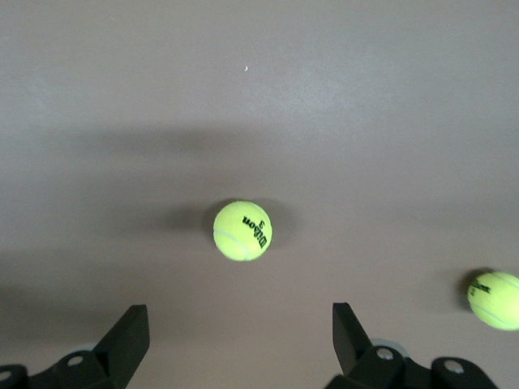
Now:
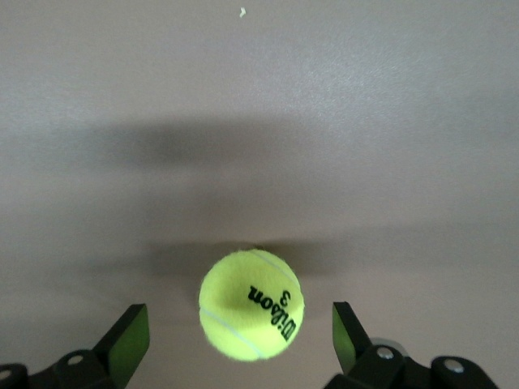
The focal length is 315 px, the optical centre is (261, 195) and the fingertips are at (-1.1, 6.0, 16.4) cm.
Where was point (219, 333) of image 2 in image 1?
[224, 240]
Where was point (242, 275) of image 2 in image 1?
[239, 211]
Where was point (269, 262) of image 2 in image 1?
[254, 207]
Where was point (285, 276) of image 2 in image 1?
[262, 215]
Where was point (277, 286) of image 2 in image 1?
[258, 218]
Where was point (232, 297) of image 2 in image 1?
[233, 221]
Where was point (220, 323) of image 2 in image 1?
[226, 234]
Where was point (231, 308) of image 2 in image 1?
[232, 226]
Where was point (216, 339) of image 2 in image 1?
[223, 245]
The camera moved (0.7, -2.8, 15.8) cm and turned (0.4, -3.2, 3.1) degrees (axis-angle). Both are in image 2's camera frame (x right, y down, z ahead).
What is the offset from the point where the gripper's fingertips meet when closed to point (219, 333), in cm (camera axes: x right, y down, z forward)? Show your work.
Same point in image 1: (224, 240)
Lens distortion: small
With the camera's turn undone = (224, 240) rotated by (-0.4, 3.2, -3.1) degrees = (244, 243)
Parallax in y = 243 - 333 = -90 px
Pixels from centre = 243 - 195 = 48 px
Depth = (focal length × move down - pixels from centre × move ahead) / parallax = (315 × (-2.8) - 48 × 15.8) / (-90) = (-882 - 758.4) / (-90) = -1640.4 / (-90) = 18.2 cm
Right of the camera = (x - centre x) × depth / focal length = (219 - 261) × 18.2 / 315 = -2.4 cm
Down from the camera = (y - centre y) × depth / focal length = (333 - 195) × 18.2 / 315 = 8.0 cm
Offset = (right, down, depth) - fingertips = (-2.4, 8.0, 18.2) - (-1.1, 6.0, 16.4) = (-1.3, 2.0, 1.8) cm
Between the fingers? no
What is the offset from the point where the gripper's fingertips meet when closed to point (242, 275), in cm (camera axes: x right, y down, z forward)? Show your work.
Same point in image 1: (239, 211)
Lens distortion: small
With the camera's turn undone = (239, 211) rotated by (-0.4, 3.2, -3.1) degrees = (258, 214)
Parallax in y = 214 - 275 = -61 px
Pixels from centre = 214 - 195 = 19 px
Depth = (focal length × move down - pixels from centre × move ahead) / parallax = (315 × (-2.8) - 19 × 15.8) / (-61) = (-882 - 300.2) / (-61) = -1182.2 / (-61) = 19.4 cm
Right of the camera = (x - centre x) × depth / focal length = (242 - 261) × 19.4 / 315 = -1.2 cm
Down from the camera = (y - centre y) × depth / focal length = (275 - 195) × 19.4 / 315 = 4.9 cm
Offset = (right, down, depth) - fingertips = (-1.2, 4.9, 19.4) - (-1.1, 6.0, 16.4) = (-0.1, -1.1, 3.0) cm
Between the fingers? no
